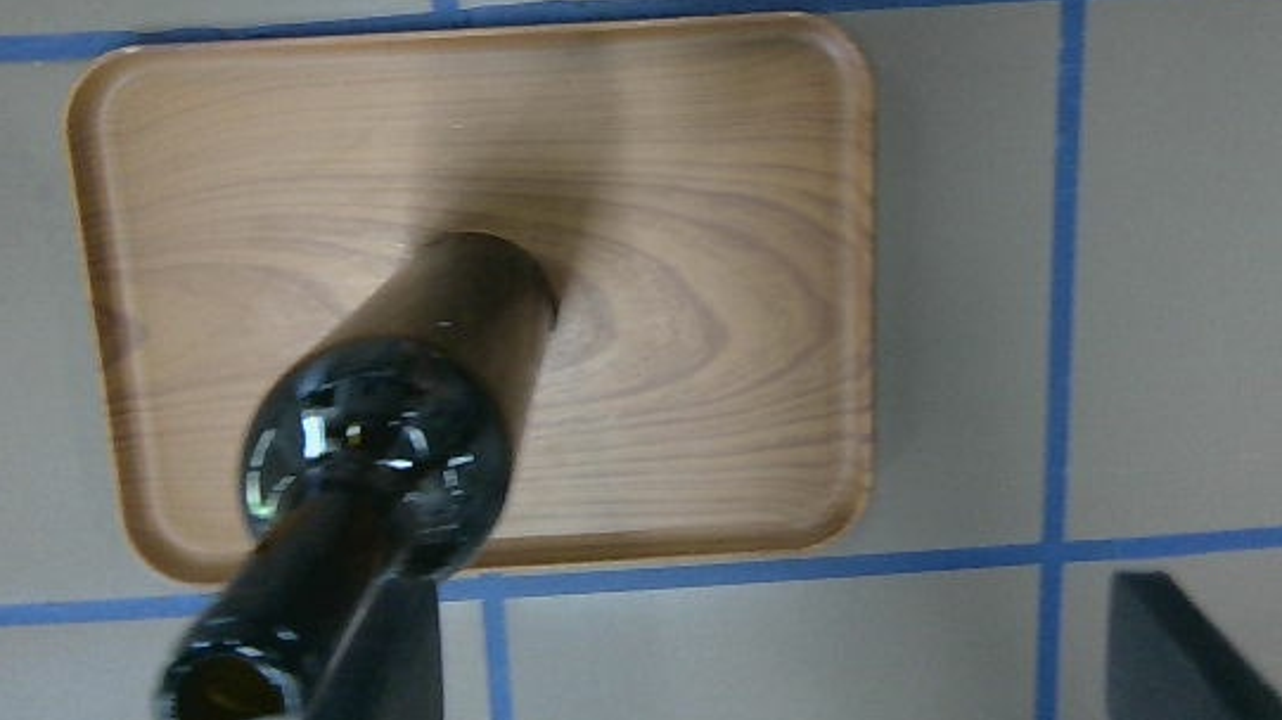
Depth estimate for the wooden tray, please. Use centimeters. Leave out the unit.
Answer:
44
